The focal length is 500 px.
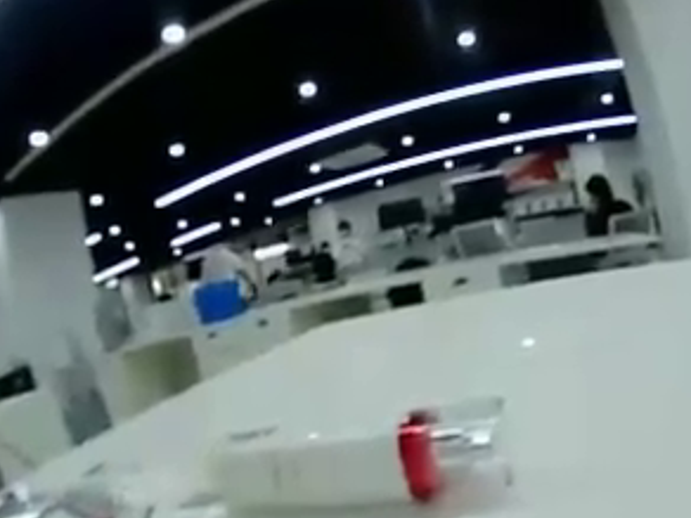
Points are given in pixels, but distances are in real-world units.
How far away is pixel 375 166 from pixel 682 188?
12.250 ft

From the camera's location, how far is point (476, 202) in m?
4.820

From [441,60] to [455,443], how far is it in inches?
178.84

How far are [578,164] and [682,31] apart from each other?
2.830 meters

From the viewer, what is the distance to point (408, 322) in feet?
2.686

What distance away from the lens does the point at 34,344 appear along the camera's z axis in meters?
3.755

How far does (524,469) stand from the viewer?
211 mm

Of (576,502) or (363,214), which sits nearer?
(576,502)

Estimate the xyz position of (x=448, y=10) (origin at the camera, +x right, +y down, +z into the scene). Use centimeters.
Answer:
(69.1, -195.7, 342.3)

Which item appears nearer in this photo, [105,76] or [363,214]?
[105,76]

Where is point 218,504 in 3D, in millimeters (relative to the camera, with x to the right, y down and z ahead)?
(-66, 115, 214)

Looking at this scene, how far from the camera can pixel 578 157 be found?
475.8cm

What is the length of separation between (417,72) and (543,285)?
13.005 feet

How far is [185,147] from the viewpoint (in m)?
4.982

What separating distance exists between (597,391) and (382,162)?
211.53 inches

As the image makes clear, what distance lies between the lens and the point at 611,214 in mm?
3093

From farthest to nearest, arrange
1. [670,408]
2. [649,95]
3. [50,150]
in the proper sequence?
1. [50,150]
2. [649,95]
3. [670,408]

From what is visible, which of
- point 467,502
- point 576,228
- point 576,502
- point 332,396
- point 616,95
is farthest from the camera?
point 616,95

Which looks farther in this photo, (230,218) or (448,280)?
(230,218)

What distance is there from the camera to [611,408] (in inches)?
9.96

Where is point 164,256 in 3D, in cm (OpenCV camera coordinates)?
(-210.7, -10.7, 552.2)

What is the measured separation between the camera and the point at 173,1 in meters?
2.757

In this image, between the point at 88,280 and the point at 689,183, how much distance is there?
16.052 ft
